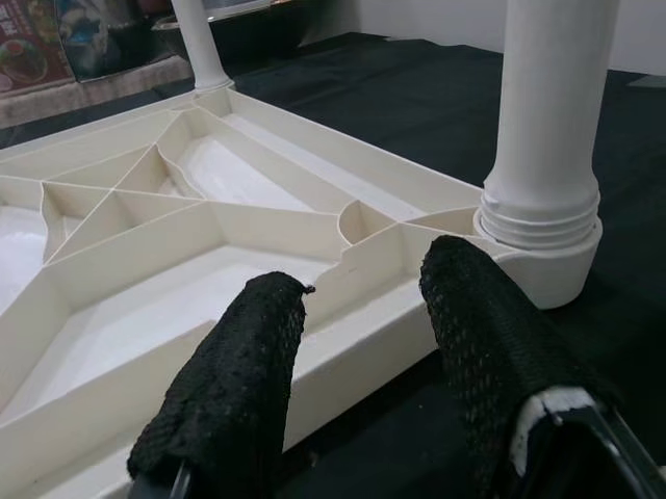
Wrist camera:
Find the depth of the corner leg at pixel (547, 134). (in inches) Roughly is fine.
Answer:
6 inches or so.
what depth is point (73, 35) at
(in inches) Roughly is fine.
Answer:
About 34 inches from the camera.
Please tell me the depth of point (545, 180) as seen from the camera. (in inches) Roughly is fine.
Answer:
Somewhere near 7 inches.
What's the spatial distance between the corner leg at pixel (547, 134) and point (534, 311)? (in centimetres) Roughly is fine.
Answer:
Somewhere around 12 centimetres.
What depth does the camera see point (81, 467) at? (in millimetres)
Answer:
Maybe 148 millimetres.
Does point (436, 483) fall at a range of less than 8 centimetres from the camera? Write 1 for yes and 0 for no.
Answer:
0
